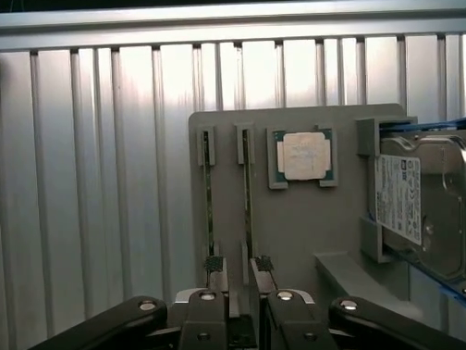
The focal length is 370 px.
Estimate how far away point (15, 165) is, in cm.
35.6
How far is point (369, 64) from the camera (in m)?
0.35
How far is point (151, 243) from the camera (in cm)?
35.8
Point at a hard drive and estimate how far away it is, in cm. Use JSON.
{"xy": [444, 222], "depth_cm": 22.7}
